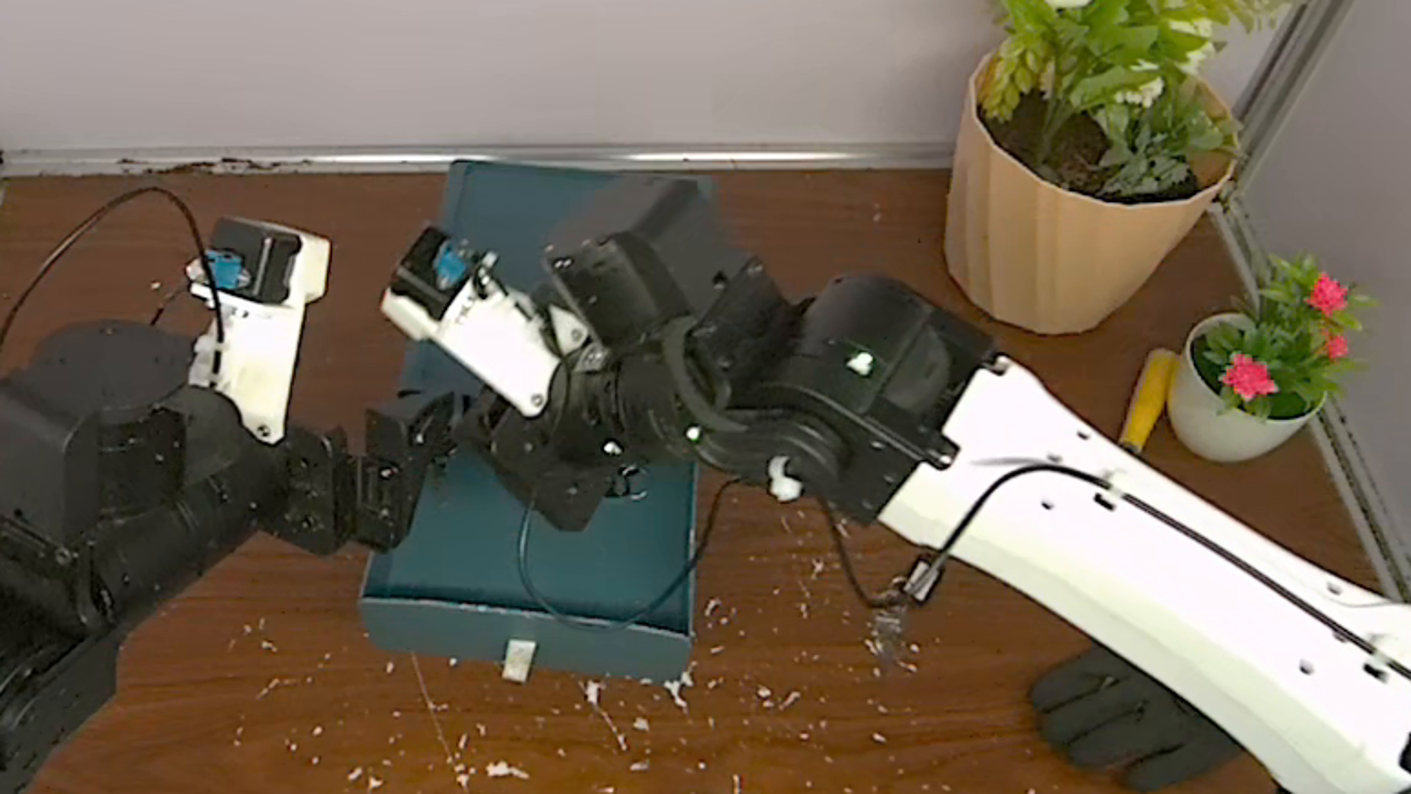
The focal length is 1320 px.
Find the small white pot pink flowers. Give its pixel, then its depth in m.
(1240, 393), 0.932 m
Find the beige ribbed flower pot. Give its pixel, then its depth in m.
(1034, 254), 1.016 m
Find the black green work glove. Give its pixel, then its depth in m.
(1096, 694), 0.894 m
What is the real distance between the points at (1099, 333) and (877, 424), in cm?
72.9
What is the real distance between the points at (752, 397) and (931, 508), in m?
0.074
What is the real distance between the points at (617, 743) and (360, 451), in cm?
40.7
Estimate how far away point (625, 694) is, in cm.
90.8
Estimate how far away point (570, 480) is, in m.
0.616
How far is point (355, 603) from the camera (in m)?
0.728
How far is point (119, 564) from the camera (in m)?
0.507
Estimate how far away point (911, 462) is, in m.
0.458
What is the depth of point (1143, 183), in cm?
101.8
